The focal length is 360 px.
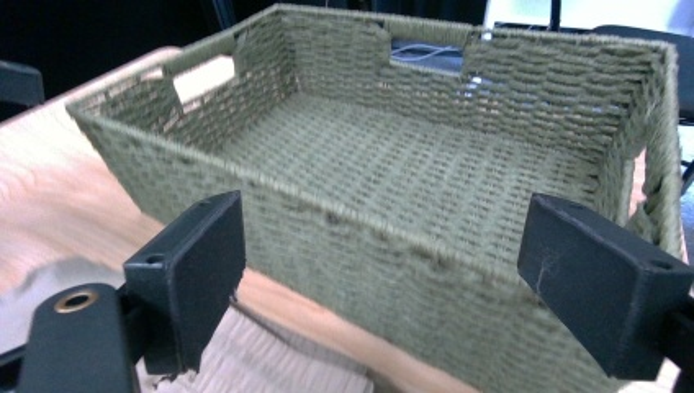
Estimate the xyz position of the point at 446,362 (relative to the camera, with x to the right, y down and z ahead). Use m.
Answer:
(0.059, 0.098, 0.209)

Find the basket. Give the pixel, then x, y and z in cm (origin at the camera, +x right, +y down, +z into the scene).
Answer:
(393, 238), at (2.0, 1.8, 15.5)

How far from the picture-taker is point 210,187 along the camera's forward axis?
8.83 inches

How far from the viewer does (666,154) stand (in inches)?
6.84

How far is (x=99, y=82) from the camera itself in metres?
0.605

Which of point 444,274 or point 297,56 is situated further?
point 297,56

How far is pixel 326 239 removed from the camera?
0.190 metres

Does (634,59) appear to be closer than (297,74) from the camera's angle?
Yes

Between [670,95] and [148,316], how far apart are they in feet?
0.941

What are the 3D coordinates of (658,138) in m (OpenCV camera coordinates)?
(0.170, -0.031, 0.192)

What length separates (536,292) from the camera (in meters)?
0.090

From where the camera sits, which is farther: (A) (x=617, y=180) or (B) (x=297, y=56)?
(B) (x=297, y=56)

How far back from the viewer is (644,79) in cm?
27.4

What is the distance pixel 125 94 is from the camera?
30.4 cm

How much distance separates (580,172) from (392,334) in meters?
0.245

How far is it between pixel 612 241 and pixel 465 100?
0.330m

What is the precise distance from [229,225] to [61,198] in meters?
0.402

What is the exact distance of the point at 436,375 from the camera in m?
0.220
